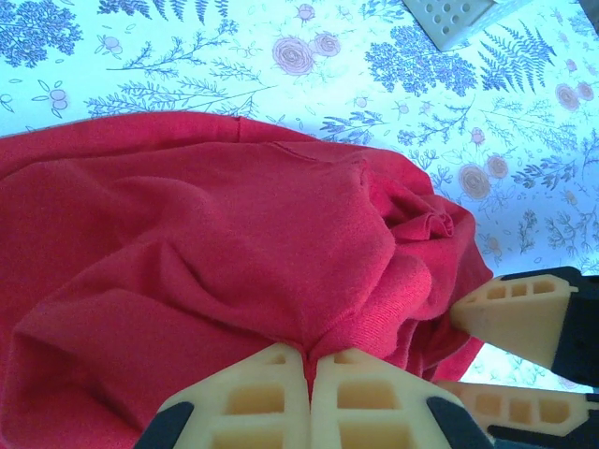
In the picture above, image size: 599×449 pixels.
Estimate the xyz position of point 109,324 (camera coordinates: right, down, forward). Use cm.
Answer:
(-9.1, 4.7, 17.2)

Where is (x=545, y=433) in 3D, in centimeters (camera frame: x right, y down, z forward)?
(8.9, 7.7, 13.2)

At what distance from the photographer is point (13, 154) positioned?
0.752 ft

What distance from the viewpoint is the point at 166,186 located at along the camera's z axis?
0.711 ft

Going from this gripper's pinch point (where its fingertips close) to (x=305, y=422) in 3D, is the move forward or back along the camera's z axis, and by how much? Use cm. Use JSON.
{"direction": "back", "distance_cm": 3.4}

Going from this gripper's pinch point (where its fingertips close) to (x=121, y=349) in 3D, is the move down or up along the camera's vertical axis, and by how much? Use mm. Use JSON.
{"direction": "down", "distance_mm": 23}

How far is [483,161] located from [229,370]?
385 millimetres

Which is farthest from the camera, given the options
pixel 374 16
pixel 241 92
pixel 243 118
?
pixel 374 16

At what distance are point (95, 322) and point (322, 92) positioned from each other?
267 mm

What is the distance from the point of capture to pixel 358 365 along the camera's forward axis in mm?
76

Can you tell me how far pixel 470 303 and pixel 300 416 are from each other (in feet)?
0.581

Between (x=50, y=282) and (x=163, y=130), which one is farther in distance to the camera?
(x=163, y=130)

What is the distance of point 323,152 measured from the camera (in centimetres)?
28.4

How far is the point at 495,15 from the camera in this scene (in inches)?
15.23

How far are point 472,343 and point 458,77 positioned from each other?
0.949ft

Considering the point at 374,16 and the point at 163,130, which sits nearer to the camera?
the point at 163,130

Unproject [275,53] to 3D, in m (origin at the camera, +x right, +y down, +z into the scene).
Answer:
(-0.025, -0.158, 0.335)

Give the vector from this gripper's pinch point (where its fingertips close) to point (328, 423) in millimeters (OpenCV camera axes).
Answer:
(2, -2, -35)

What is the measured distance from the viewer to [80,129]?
247mm

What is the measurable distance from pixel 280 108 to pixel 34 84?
0.185 meters

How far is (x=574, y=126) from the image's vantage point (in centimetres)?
44.9

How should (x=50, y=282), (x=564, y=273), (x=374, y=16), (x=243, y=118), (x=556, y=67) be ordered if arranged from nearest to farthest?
(x=564, y=273) < (x=50, y=282) < (x=243, y=118) < (x=374, y=16) < (x=556, y=67)

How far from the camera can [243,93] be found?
31.4cm

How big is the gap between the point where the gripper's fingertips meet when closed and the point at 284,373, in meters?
0.021

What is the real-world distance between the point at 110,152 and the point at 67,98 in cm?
6.0

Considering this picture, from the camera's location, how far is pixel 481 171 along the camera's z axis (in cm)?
38.0

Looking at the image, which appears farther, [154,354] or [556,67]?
[556,67]
